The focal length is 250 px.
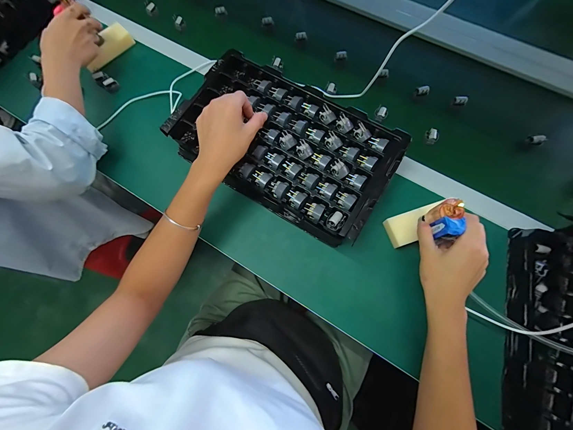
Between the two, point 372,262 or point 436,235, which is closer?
point 436,235

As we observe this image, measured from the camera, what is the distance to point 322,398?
43.6 cm

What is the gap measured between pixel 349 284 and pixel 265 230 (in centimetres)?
17.2

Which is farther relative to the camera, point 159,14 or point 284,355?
point 159,14

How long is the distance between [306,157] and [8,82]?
0.694m

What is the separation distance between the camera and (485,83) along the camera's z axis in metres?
0.700

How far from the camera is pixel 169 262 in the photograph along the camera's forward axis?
375 millimetres

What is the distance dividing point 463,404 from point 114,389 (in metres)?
0.386

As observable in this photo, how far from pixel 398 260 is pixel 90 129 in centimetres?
57.5

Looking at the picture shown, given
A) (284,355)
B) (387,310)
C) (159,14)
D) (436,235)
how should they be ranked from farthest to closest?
(159,14) → (284,355) → (387,310) → (436,235)

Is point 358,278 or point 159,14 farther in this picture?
point 159,14

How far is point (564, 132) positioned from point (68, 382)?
37.56 inches

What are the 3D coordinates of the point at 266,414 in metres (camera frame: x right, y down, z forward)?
(-0.019, 0.196, 0.249)

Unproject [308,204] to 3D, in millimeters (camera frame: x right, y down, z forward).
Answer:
(34, -16, 390)

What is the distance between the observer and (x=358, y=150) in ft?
1.340

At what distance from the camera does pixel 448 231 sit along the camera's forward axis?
0.344 m

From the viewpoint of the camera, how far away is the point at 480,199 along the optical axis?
484 millimetres

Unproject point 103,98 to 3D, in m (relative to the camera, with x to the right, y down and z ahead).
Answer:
(-0.382, -0.243, 0.530)

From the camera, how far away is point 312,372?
45.4 centimetres

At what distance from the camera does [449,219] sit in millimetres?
344

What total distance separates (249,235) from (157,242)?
0.489ft

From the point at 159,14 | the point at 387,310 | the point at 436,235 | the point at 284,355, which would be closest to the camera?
the point at 436,235

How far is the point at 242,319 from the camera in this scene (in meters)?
0.471
